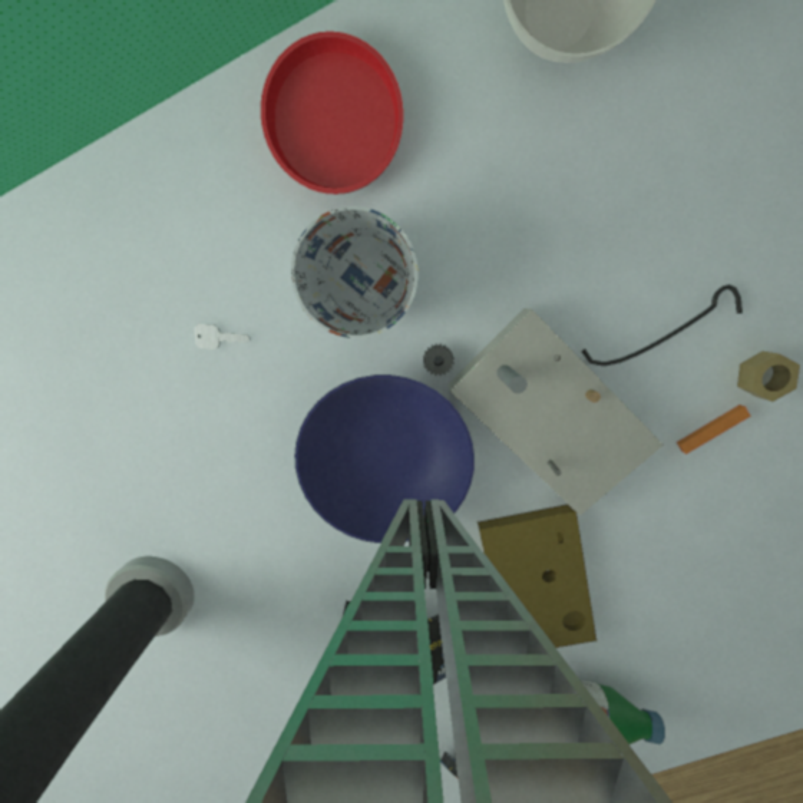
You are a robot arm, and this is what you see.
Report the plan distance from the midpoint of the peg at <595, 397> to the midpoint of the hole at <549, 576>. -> 0.195 m
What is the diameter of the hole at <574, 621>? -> 0.025 m
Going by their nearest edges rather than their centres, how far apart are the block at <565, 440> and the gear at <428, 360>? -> 0.010 m
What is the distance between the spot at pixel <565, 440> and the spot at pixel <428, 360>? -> 0.146 m
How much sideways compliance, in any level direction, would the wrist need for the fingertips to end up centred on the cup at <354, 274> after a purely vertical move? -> 0.091 m
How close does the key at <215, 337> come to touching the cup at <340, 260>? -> 0.085 m
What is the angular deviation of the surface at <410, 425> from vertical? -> 87°
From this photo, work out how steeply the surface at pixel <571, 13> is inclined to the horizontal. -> 0°
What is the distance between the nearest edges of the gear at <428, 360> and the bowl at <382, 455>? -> 0.018 m
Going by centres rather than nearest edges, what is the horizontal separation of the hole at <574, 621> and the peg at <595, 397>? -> 0.248 m
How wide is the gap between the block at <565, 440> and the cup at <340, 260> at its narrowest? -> 0.080 m
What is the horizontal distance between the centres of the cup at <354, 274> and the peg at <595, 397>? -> 0.226 m
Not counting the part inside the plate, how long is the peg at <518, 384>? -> 0.054 m
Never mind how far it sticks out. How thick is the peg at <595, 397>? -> 0.010 m
